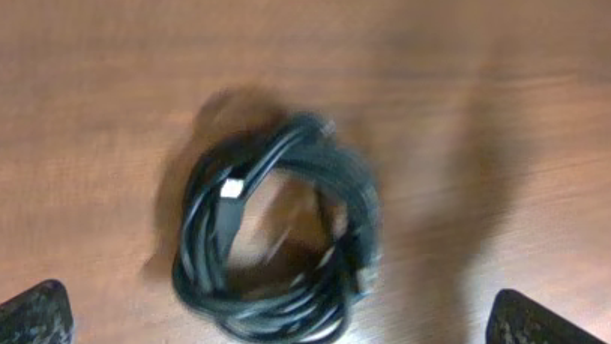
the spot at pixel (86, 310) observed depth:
243 millimeters
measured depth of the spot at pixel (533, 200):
419 millimeters
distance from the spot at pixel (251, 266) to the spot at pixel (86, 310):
91 millimeters
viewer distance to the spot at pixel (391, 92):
338 millimeters
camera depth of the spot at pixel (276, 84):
293 millimeters
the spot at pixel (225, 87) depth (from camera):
277 millimeters
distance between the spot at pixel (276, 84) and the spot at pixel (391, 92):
89 millimeters
